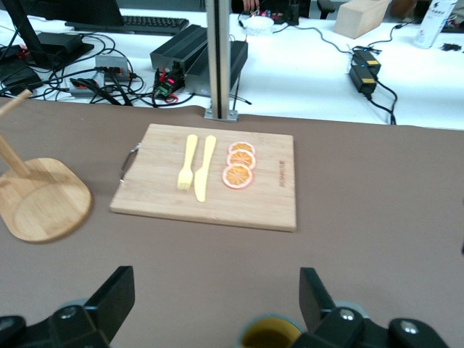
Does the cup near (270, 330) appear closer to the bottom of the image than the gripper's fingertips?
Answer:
yes
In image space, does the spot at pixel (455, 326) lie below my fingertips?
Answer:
yes
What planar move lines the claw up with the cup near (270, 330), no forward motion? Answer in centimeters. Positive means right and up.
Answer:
+4.9, -11.8
